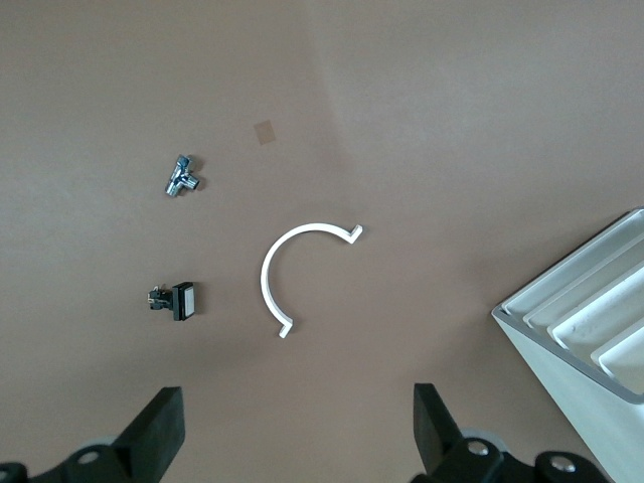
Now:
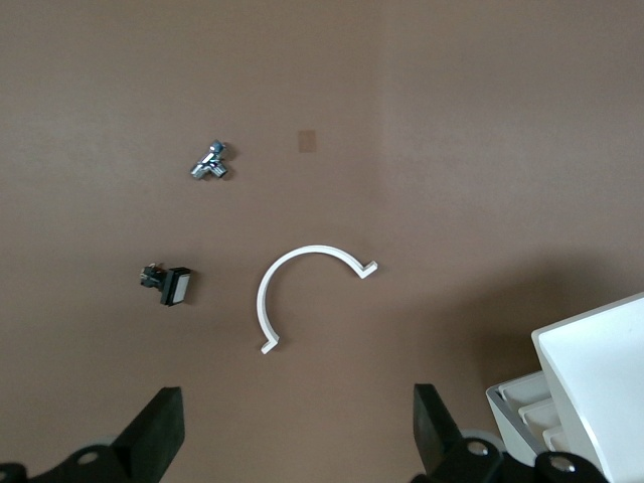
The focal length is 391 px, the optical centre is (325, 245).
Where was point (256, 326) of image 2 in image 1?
[268, 315]
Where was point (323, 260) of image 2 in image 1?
[312, 237]
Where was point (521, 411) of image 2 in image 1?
[525, 318]
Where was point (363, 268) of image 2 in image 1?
[350, 233]
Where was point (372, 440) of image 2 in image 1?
[403, 386]
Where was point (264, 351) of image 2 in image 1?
[282, 336]
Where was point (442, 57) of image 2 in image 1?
[366, 19]
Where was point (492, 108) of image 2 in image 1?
[425, 53]
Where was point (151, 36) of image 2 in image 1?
[88, 74]
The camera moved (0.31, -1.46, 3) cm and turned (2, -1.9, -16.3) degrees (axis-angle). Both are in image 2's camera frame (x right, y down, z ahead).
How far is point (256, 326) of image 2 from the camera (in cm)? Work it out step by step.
Same point in image 1: (268, 315)
Lens distortion: small
Without the rotation = (268, 315) rotated by (-2, 1.9, 16.3) degrees = (261, 312)
Parallax in y = 312 - 326 = -14 px
Pixels from centre = 312 - 245 = 67 px
Depth = (focal length * move down - pixels from centre * move ahead) / parallax = (391 * (-1.46) - 67 * 3) / (-14) = (-570.86 - 201) / (-14) = -771.86 / (-14) = 55.1 cm
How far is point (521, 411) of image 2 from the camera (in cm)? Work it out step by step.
Same point in image 1: (525, 318)
Lens distortion: small
Without the rotation = (525, 318) rotated by (-2, 1.9, 16.3) degrees = (512, 390)
Parallax in y = 390 - 411 = -21 px
Pixels from centre = 390 - 245 = 145 px
Depth = (focal length * move down - pixels from centre * move ahead) / parallax = (391 * (-1.46) - 145 * 3) / (-21) = (-570.86 - 435) / (-21) = -1005.86 / (-21) = 47.9 cm
